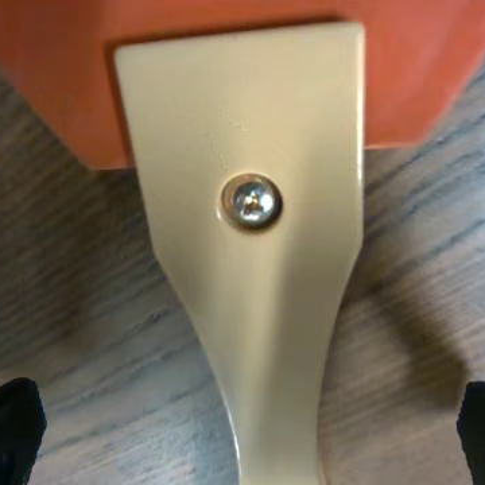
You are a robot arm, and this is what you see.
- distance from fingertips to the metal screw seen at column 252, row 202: 49 millimetres.
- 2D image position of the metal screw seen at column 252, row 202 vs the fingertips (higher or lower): Higher.
